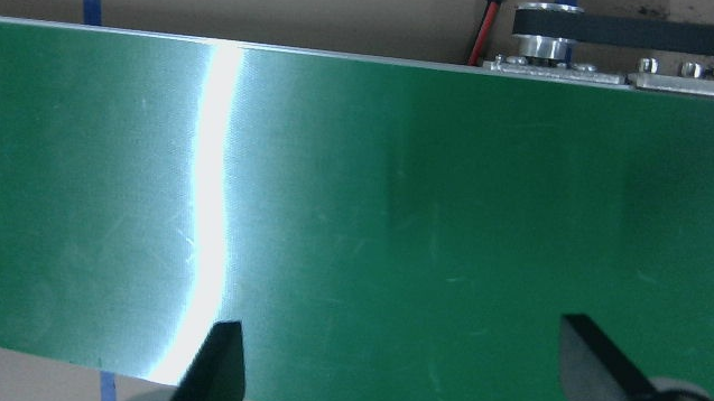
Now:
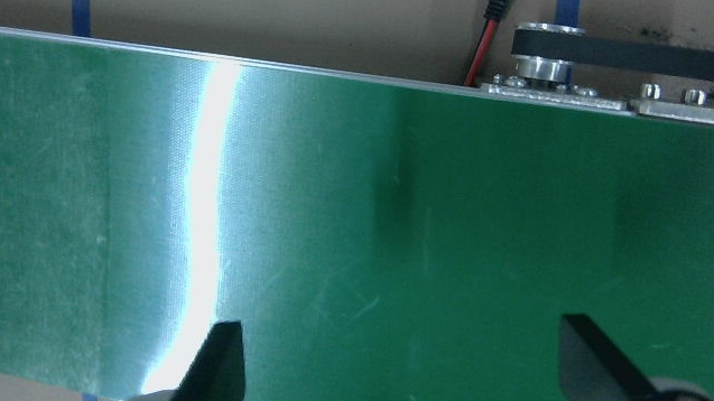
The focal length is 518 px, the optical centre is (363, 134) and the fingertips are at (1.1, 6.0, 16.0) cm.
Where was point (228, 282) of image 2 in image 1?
[234, 275]
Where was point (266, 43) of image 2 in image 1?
[271, 29]
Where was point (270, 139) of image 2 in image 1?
[275, 124]
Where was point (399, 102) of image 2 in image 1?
[403, 82]
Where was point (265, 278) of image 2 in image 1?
[272, 271]
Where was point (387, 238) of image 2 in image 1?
[396, 224]
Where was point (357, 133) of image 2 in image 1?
[362, 116]
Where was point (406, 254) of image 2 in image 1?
[415, 243]
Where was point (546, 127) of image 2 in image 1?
[547, 103]
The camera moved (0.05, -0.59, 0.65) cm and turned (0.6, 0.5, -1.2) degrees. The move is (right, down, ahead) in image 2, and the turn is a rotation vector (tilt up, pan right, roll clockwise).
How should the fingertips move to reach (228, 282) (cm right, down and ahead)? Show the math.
Same point in image 1: (234, 275)
Lens distortion: small
With the camera's turn undone = (234, 275) rotated by (-0.6, -0.5, 1.2) degrees = (226, 278)
Shift in y = 278 - 282 = -4 px, too small to triangulate
Estimated depth: about 20.9 cm
Right of the camera = (x - centre x) * depth / focal length = (228 - 363) * 20.9 / 518 = -5.4 cm
Down from the camera = (y - centre y) * depth / focal length = (282 - 134) * 20.9 / 518 = 6.0 cm
Offset = (right, down, depth) - fingertips = (-5.4, 6.0, 20.9) - (1.1, 6.0, 16.0) = (-6.5, 0.0, 4.9) cm
If I closed now, would that point be between the fingertips? no
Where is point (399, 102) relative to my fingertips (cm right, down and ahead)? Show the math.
Same point in image 1: (403, 82)
Lens distortion: small
With the camera's turn undone = (403, 82) rotated by (-0.6, -0.5, 1.2) degrees = (399, 88)
Shift in y = 88 - 102 = -14 px
Pixels from centre = 88 - 134 = -46 px
Depth = (focal length * move down - pixels from centre * move ahead) / shift = (518 * (-0.59) - (-46) * 0.65) / (-14) = (-305.62 - (-29.9)) / (-14) = -275.72 / (-14) = 19.7 cm
Right of the camera = (x - centre x) * depth / focal length = (399 - 363) * 19.7 / 518 = 1.4 cm
Down from the camera = (y - centre y) * depth / focal length = (102 - 134) * 19.7 / 518 = -1.2 cm
Offset = (right, down, depth) - fingertips = (1.4, -1.2, 19.7) - (1.1, 6.0, 16.0) = (0.3, -7.2, 3.7) cm
If I closed now, would that point be between the fingertips? no
